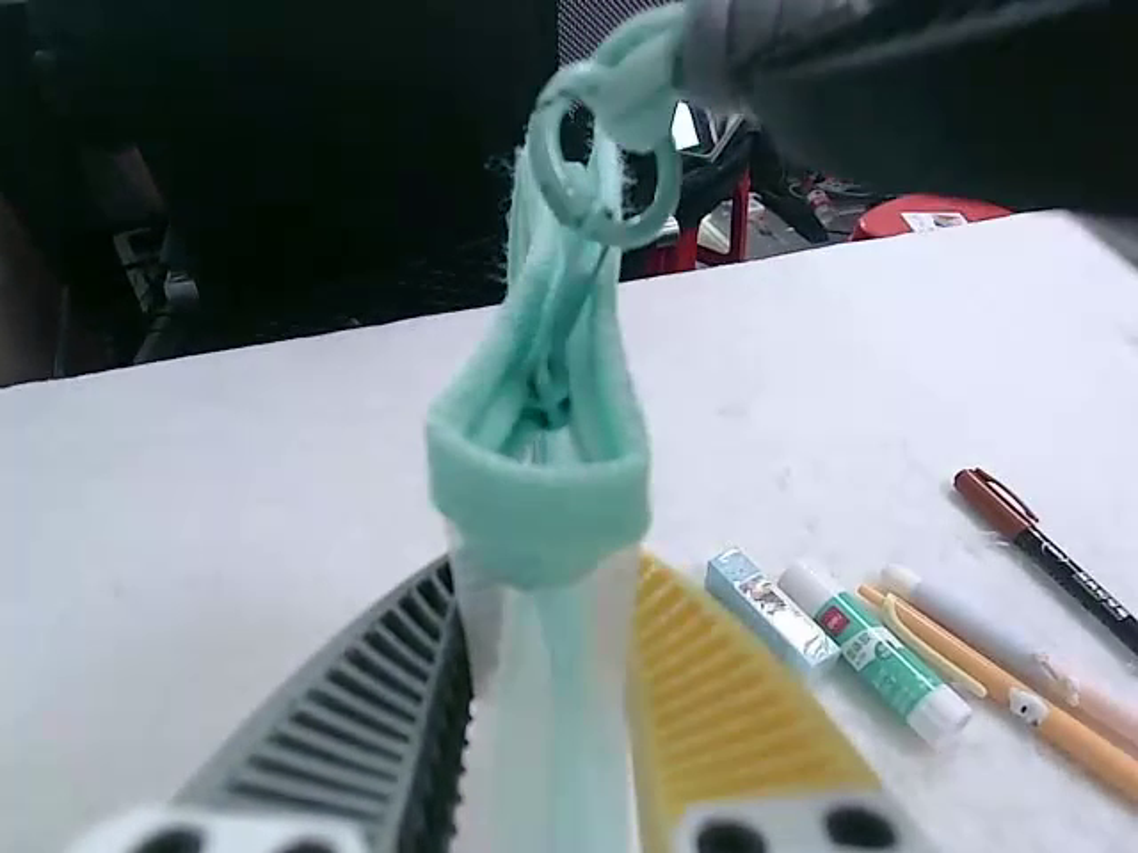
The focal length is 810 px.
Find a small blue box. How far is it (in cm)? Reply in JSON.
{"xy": [767, 608], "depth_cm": 29.1}
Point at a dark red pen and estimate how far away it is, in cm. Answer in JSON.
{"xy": [1046, 555], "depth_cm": 32.8}
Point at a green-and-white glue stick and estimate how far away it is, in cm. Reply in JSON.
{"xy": [875, 653], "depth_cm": 27.9}
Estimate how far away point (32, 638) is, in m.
0.29
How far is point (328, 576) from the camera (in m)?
0.32
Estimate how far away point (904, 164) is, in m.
0.10
